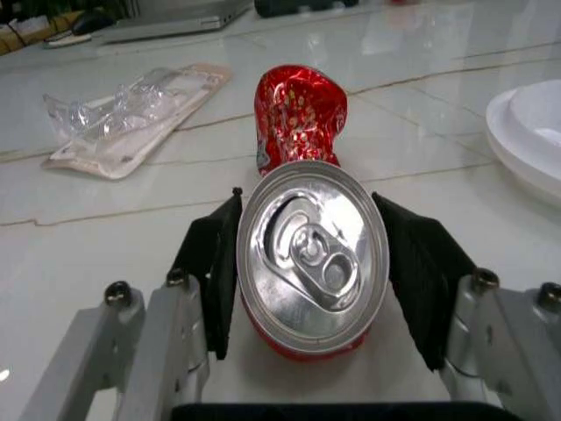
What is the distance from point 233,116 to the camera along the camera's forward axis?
0.269 m

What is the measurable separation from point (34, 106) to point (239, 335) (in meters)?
0.433

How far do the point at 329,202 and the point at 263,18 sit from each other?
0.512m

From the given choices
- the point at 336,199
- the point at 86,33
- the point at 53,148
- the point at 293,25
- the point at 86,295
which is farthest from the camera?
the point at 86,33

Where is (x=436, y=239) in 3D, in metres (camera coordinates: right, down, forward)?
(0.051, 0.007, 0.090)

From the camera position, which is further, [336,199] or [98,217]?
[98,217]

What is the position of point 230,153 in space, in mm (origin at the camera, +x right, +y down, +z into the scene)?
(-37, -34, 223)

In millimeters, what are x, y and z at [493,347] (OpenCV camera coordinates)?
(51, 24, 66)

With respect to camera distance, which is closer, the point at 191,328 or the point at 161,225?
the point at 191,328

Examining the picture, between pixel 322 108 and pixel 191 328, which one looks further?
pixel 322 108

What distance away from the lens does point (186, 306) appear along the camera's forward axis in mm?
76

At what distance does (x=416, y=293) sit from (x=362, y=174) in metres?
0.098

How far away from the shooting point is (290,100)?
15.4 centimetres

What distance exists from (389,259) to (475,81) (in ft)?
0.708

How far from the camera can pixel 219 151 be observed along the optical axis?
228 millimetres

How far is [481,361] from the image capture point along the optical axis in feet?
0.230

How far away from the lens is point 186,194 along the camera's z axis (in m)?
0.195

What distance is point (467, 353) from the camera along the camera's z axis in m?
0.077

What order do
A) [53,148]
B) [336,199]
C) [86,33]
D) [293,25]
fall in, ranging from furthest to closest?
1. [86,33]
2. [293,25]
3. [53,148]
4. [336,199]

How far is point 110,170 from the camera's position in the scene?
0.226m

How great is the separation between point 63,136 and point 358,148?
0.299m

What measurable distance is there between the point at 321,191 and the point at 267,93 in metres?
0.065

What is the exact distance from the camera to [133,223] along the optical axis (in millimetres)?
183
